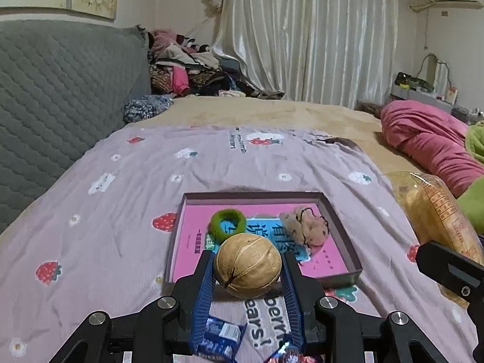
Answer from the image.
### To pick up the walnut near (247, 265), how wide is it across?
0.031 m

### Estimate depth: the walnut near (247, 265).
0.102 m

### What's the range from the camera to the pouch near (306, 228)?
0.396 m

